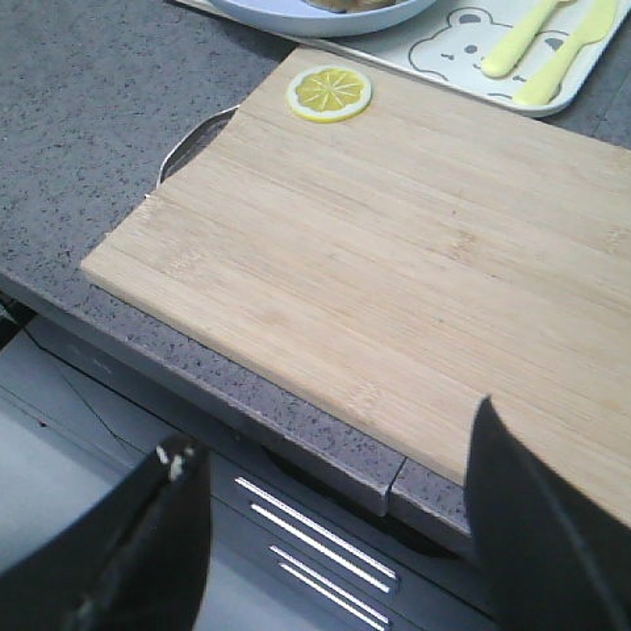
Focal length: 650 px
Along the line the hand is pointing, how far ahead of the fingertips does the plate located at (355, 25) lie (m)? Approximately 0.407 m.
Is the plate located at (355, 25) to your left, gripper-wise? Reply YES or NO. NO.
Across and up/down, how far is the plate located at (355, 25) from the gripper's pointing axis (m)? Right: 0.019 m / up: 0.091 m.
